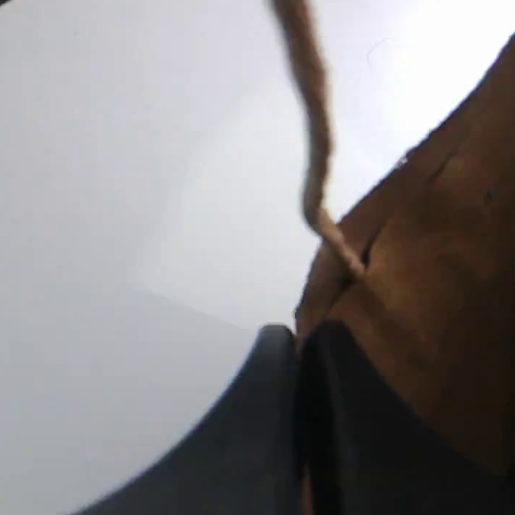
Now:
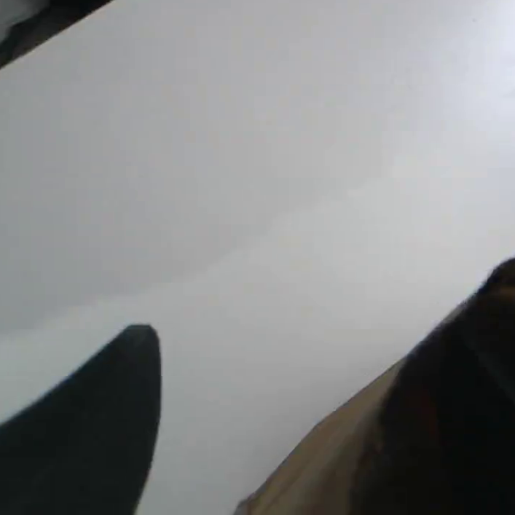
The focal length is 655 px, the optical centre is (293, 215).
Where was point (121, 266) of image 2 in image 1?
[66, 257]
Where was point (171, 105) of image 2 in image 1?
[120, 86]
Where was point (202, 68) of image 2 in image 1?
[154, 48]
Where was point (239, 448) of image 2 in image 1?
hidden
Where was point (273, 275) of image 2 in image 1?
[229, 266]
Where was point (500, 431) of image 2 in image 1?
on the gripper
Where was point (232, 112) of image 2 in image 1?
[186, 95]
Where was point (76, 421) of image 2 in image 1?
on the gripper
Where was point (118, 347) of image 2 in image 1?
on the gripper
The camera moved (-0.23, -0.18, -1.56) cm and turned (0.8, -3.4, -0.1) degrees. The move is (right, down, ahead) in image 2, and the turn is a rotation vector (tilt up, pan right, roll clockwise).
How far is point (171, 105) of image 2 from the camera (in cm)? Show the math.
In image 1: (120, 86)
Lens distortion: small
Without the rotation = (120, 86) rotated by (-0.8, 3.4, 0.1) degrees = (162, 97)
Shift in x = 162 - 171 = -9 px, too small to triangulate
Estimated depth ≈ 41.0 cm
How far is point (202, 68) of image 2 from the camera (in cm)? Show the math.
In image 1: (154, 48)
Lens distortion: small
Without the rotation = (154, 48) rotated by (-0.8, 3.4, 0.1) degrees = (195, 59)
Shift in y = 59 - 68 = -9 px, too small to triangulate
Estimated depth ≈ 42.3 cm
